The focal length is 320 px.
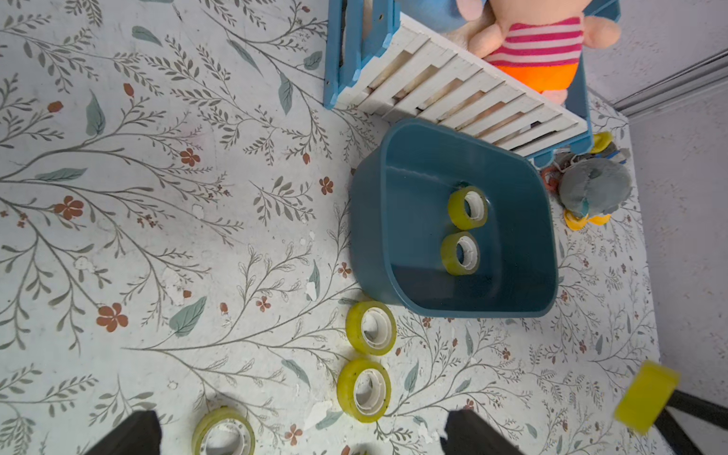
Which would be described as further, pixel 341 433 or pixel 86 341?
pixel 341 433

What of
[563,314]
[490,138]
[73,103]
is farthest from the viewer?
[563,314]

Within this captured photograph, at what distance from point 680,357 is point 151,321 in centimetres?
92.0

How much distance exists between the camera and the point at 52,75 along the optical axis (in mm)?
196

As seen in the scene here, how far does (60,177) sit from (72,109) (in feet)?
0.159

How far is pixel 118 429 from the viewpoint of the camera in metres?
0.069

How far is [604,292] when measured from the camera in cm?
61.8

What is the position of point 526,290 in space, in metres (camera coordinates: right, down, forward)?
(0.189, 0.072, 0.417)

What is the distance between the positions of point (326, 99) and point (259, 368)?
0.250 m

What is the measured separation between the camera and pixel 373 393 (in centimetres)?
29.7

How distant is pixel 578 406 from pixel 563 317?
119 mm

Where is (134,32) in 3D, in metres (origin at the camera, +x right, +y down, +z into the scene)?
(-0.182, -0.144, 0.233)

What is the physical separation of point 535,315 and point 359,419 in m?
0.211

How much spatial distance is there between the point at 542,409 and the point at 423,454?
0.707ft

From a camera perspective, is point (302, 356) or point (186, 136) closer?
point (186, 136)

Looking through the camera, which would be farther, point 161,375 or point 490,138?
point 490,138

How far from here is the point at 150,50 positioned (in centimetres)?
23.8

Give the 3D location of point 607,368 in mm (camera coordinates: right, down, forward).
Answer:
(384, 217, 576)

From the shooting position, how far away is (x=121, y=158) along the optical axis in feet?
0.695

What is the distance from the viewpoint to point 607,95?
79.5 centimetres

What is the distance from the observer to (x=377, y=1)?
0.924 feet

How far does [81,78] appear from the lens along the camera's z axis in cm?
20.6

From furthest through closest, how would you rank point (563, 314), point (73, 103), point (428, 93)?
point (563, 314) > point (428, 93) > point (73, 103)
